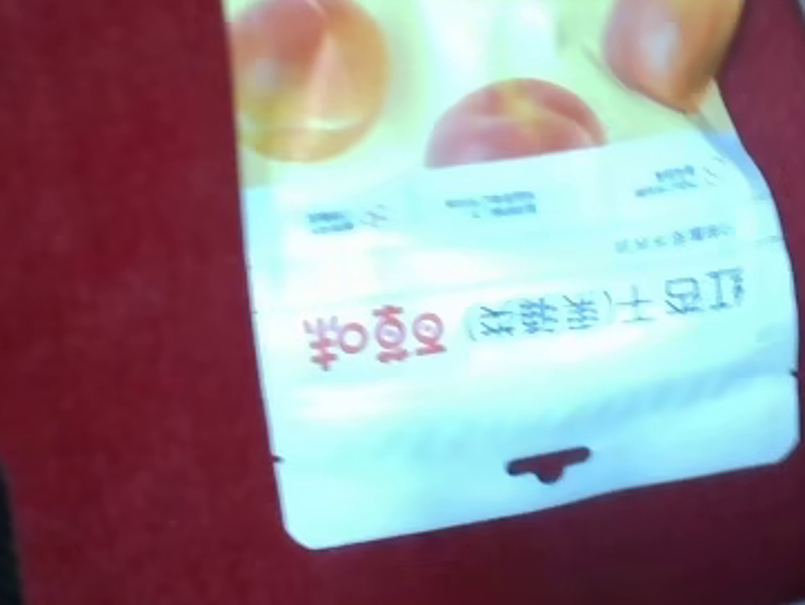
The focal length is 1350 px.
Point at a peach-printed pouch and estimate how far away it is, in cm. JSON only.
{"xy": [521, 265], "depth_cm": 33.7}
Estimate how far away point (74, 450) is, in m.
0.34
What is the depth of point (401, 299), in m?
0.34
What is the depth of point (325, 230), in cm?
33.9
